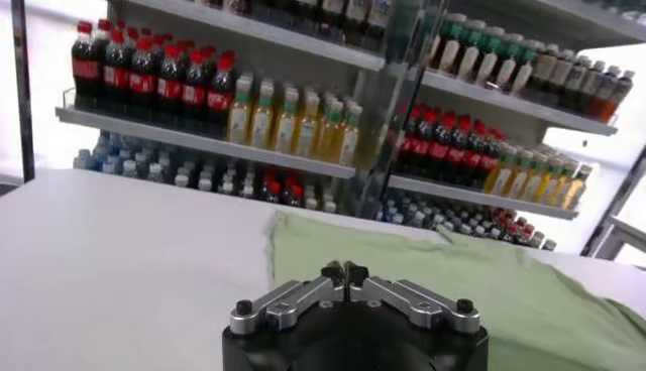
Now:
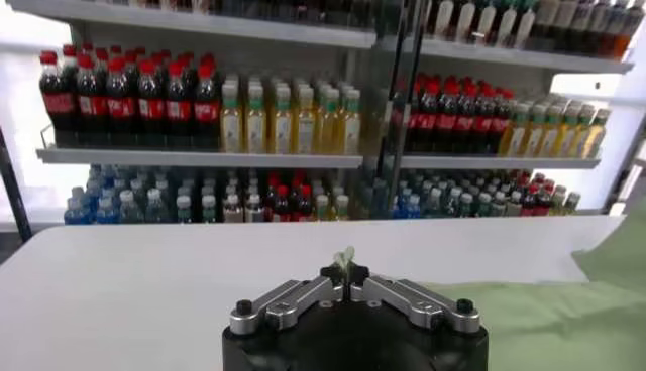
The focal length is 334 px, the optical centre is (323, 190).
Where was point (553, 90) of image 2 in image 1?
[545, 141]
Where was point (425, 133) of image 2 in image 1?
[417, 158]
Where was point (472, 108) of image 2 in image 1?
[464, 142]
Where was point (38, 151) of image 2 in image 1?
[57, 109]
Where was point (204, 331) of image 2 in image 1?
[182, 267]
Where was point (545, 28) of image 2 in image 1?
[541, 82]
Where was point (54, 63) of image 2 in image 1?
[88, 32]
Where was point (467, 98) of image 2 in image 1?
[461, 132]
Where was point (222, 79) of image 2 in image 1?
[238, 74]
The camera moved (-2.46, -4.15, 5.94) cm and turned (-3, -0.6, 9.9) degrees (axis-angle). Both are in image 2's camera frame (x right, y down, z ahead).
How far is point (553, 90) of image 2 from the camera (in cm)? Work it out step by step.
In image 1: (545, 141)
Lens distortion: small
With the camera's turn undone = (545, 141) rotated by (3, 0.6, -9.9) degrees = (539, 84)
Disparity in x = 539 - 553 = -14 px
Pixels from centre = 539 - 323 = 216 px
Depth = (focal length * move right - pixels from centre * move ahead) / disparity = (334 * (-2.46) - 216 * 5.94) / (-14) = (-821.64 - 1283.04) / (-14) = -2104.68 / (-14) = 150.3 cm
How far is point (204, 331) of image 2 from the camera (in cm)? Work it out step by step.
In image 1: (182, 267)
Lens distortion: small
With the camera's turn undone = (182, 267) rotated by (3, 0.6, -9.9) degrees = (201, 271)
Disparity in y = 271 - 331 = -60 px
Pixels from centre = 271 - 190 = 81 px
Depth = (focal length * move down - pixels from centre * move ahead) / disparity = (334 * (-4.15) - 81 * 5.94) / (-60) = (-1386.1 - 481.14) / (-60) = -1867.24 / (-60) = 31.1 cm
